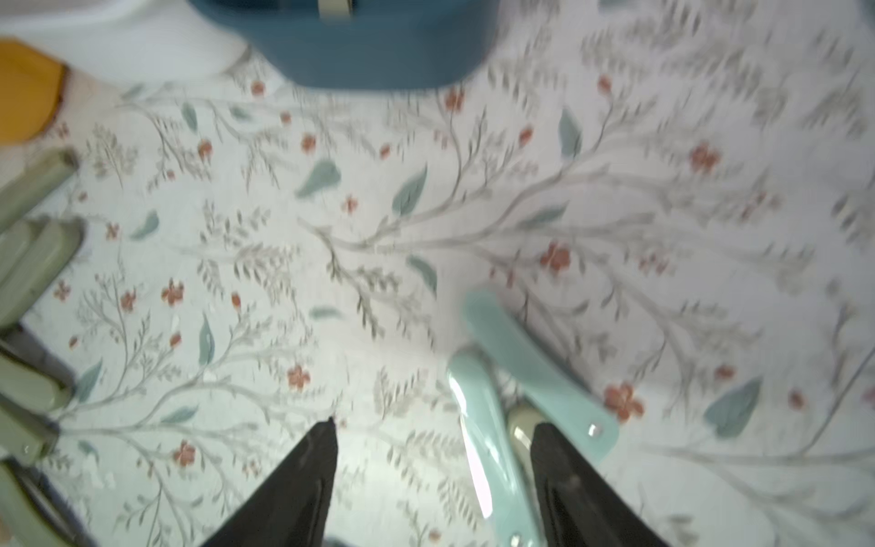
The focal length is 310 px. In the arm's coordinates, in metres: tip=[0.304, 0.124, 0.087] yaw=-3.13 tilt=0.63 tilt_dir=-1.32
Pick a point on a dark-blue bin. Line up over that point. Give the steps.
Dark-blue bin: pixel (405, 44)
Spot straight below the gripper: (458, 389)
Gap right in the picture ≈ -0.018 m
Gap up in the picture ≈ 0.152 m
Picture right, in the arm's axes = (cos(yaw), sin(yaw)) = (cos(-3.13), sin(-3.13)) = (-1.000, -0.012)
Picture up, in the arm's axes = (-sin(yaw), cos(yaw)) = (0.012, -1.000)
Move = gap right × picture right + gap up × picture up = -0.018 × (-1.000, -0.012) + 0.152 × (0.012, -1.000) = (0.020, -0.152) m
Goal = tip + move = (0.304, 0.124) + (0.020, -0.152) = (0.324, -0.028) m
Distance to move = √(0.020² + (-0.152)²) = 0.153 m
Already lined up (within 0.02 m)? 0.153 ≥ 0.02, so no
